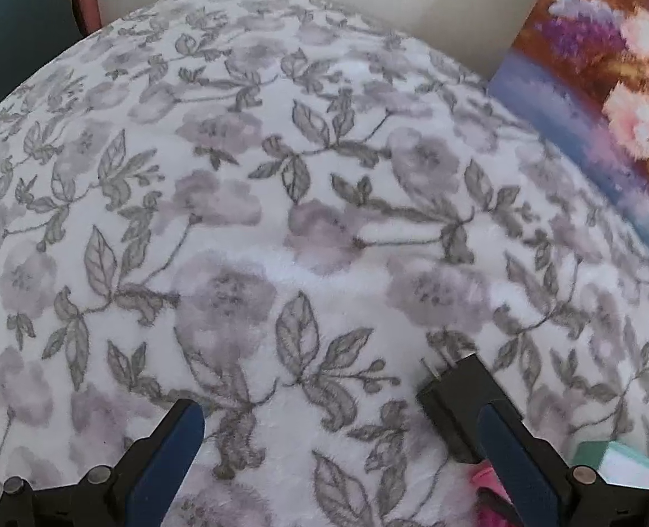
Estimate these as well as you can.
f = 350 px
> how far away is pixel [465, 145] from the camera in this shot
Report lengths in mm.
Approx. 284 millimetres
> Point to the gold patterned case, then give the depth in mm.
No gold patterned case in view
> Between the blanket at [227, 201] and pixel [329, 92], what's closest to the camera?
The blanket at [227, 201]
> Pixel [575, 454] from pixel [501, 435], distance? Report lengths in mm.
Approx. 182 millimetres
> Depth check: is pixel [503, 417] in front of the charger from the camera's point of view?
Yes
